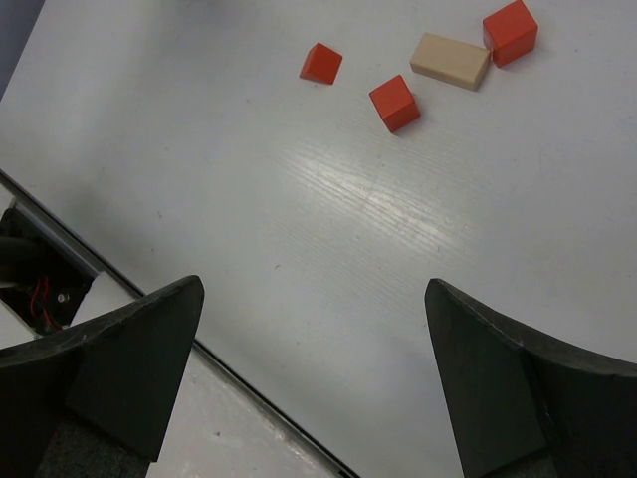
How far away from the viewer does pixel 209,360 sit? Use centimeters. It's 38.6 cm away.
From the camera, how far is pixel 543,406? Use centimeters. Estimated at 6.8 cm.
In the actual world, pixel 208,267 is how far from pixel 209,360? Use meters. Looks like 0.093 m.
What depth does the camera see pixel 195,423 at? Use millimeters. Maybe 378 mm.
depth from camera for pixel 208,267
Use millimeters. That's 401 mm.
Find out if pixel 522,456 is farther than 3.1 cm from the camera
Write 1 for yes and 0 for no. 1
